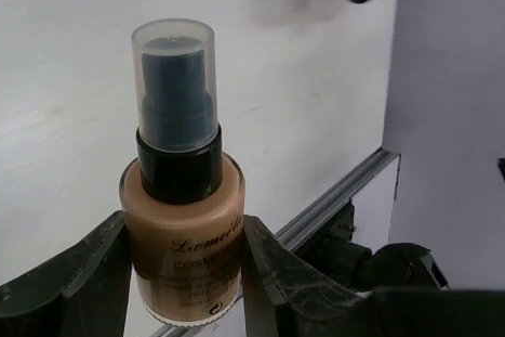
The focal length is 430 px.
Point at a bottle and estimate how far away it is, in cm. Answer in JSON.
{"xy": [183, 188], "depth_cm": 10.8}
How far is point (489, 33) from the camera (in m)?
0.595
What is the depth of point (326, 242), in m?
0.577
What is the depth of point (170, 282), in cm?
12.0
